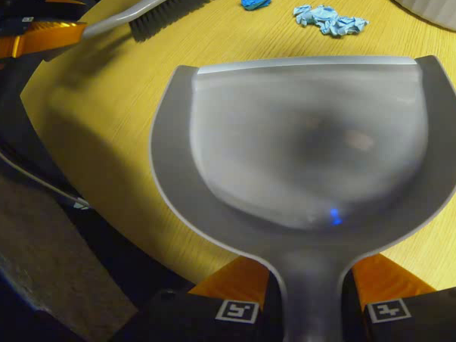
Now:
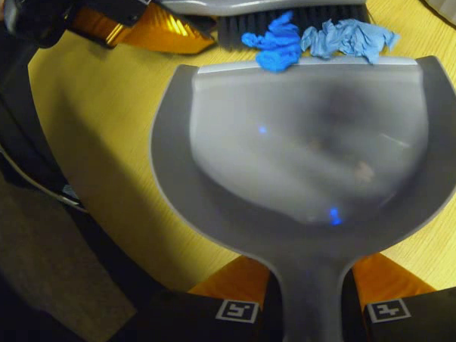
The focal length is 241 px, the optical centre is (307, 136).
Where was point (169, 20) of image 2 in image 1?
moved
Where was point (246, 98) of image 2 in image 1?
moved
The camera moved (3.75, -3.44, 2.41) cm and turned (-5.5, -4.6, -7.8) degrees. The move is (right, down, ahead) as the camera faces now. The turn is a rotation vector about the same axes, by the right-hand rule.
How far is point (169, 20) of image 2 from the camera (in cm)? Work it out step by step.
Same point in image 1: it moved, so can't triangulate
Depth by eye: about 15.0 cm
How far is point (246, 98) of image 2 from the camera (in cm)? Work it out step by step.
Same point in image 1: it moved, so can't triangulate
Depth by eye: about 17.3 cm
